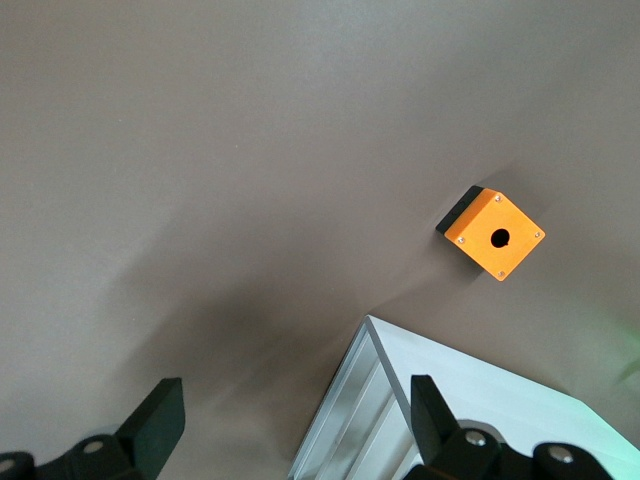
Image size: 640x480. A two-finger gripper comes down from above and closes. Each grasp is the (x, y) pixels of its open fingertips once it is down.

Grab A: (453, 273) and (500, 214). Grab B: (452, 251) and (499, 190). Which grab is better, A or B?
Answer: B

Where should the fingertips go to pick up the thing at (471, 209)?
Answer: [[464, 264], [514, 201]]

